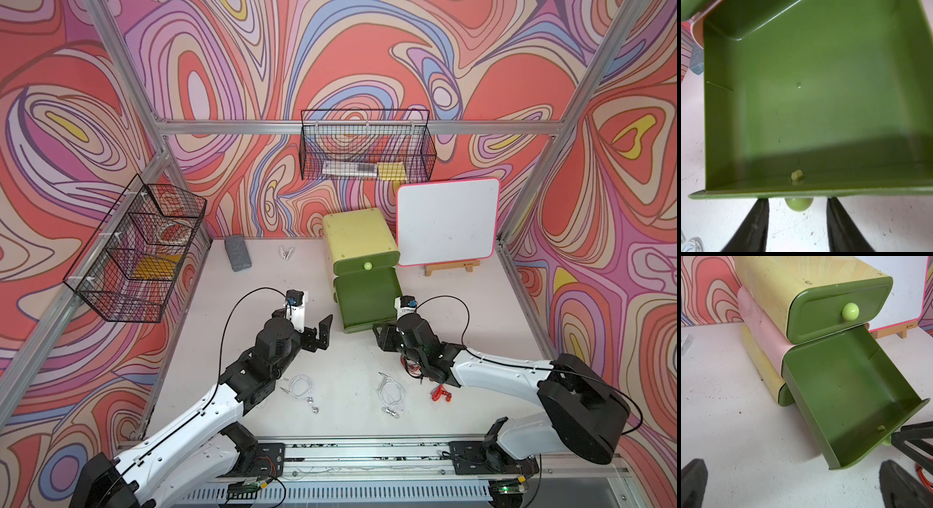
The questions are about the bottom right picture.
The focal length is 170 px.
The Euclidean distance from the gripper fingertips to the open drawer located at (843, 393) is 23.6 cm.
